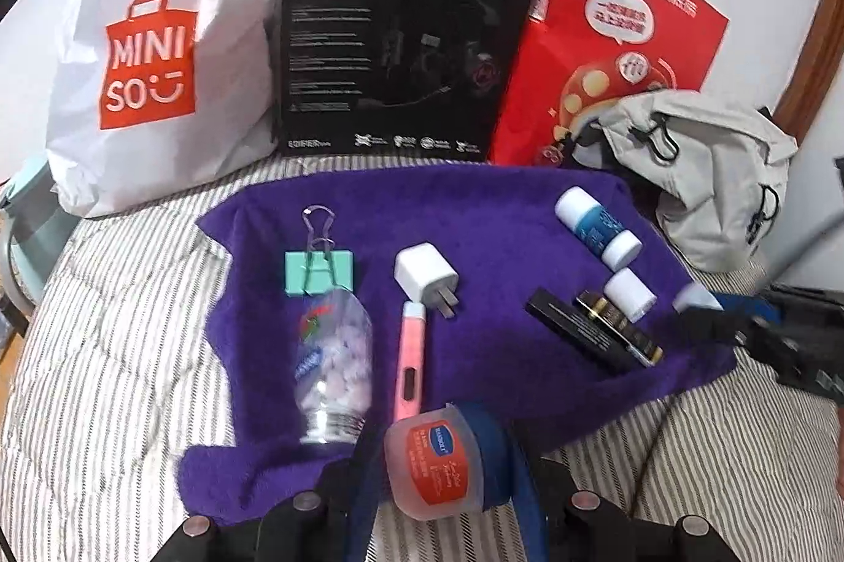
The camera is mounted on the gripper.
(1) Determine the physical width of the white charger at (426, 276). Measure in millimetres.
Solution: 31 mm
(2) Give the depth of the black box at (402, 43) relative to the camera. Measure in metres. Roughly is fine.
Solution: 0.25 m
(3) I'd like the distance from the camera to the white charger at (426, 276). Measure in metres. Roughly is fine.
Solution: 0.22 m
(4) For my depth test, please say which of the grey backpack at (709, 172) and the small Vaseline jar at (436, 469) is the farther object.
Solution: The grey backpack
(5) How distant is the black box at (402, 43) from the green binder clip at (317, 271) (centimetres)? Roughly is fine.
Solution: 21 cm
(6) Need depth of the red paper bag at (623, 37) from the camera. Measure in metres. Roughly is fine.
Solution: 0.24 m
